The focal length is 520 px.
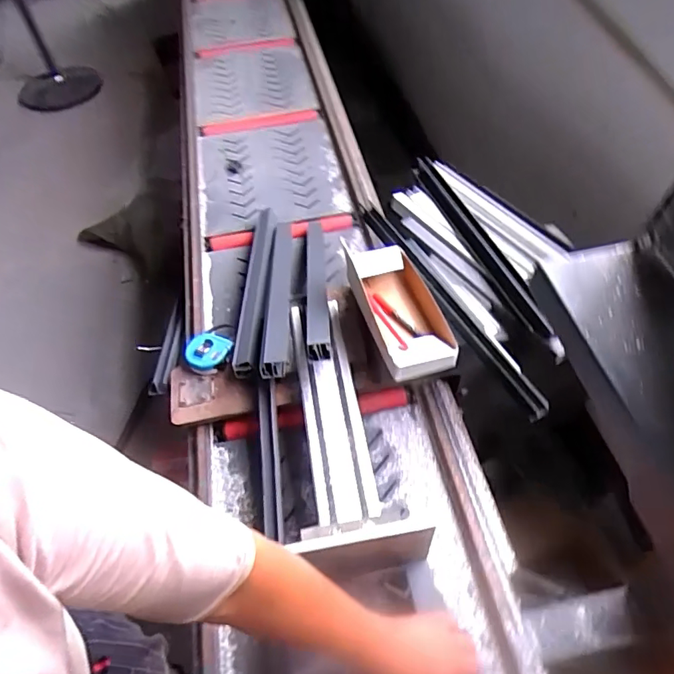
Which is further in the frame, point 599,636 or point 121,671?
point 599,636

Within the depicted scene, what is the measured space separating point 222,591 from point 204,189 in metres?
1.04

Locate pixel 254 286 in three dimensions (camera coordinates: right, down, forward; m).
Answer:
(-0.163, -0.100, 1.026)

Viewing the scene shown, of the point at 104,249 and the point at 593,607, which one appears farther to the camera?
the point at 104,249

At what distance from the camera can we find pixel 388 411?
83.2 cm

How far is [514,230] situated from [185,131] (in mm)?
898

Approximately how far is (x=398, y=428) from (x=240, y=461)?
253 mm

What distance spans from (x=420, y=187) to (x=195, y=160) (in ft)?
1.98

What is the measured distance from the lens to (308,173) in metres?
1.26

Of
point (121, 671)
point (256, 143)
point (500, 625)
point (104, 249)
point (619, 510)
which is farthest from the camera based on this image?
point (104, 249)

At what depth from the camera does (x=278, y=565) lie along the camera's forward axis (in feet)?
1.42

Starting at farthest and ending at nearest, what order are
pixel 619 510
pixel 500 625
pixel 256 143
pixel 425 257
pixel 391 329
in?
pixel 256 143 > pixel 619 510 > pixel 425 257 > pixel 391 329 > pixel 500 625

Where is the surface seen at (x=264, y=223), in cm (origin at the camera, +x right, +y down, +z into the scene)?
(-15.6, -24.7, 112.9)

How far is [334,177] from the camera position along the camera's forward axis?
1248 mm

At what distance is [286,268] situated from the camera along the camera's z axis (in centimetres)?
104.5

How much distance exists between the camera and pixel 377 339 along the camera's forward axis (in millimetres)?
757

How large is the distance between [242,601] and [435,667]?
0.28m

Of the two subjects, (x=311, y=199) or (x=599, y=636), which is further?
(x=311, y=199)

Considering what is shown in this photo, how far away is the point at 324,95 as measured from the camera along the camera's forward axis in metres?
1.50

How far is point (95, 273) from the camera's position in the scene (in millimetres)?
2170

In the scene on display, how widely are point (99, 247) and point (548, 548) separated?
1986 millimetres

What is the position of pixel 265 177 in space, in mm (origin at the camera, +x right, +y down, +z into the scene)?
(-175, -389, 1278)

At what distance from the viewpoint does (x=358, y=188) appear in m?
1.27
